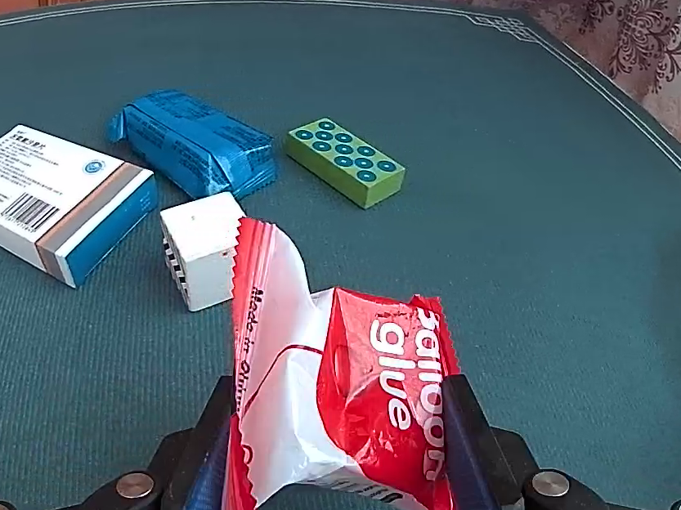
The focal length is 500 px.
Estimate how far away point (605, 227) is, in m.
0.274
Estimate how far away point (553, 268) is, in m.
0.241
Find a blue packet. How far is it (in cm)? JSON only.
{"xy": [193, 153], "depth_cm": 22.6}
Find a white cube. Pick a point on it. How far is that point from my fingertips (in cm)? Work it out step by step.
Where the fingertips would meet: pixel (346, 387), depth ≈ 13.1 cm
White cube: pixel (201, 247), depth ≈ 17.5 cm
Forward = object depth - fingertip depth = 17.5 - 13.1 = 4.4 cm
Right of the fingertips ≈ -5.2 cm
Down from the fingertips ≈ -3.8 cm
Straight-line distance = sqrt(forward^2 + right^2 + down^2) = sqrt(4.4^2 + (-5.2)^2 + (-3.8)^2) = 7.8 cm
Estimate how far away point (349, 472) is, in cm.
9.2
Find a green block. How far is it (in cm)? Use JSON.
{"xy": [344, 161], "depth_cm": 25.0}
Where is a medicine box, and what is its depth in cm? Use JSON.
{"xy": [46, 202], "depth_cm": 19.2}
